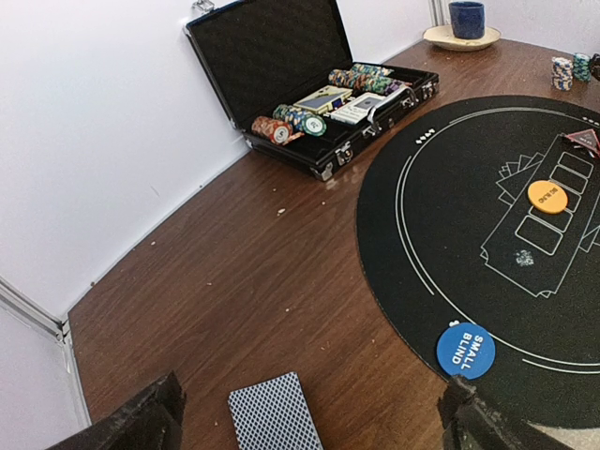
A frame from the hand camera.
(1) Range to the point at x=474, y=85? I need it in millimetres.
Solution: 472 mm
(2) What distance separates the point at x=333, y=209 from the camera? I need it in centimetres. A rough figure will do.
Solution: 37 cm
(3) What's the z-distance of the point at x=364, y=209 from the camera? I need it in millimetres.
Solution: 356 mm
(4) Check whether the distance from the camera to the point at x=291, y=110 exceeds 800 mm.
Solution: No
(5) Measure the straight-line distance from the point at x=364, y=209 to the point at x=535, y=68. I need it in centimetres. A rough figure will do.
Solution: 51 cm
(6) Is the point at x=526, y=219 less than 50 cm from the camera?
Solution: Yes
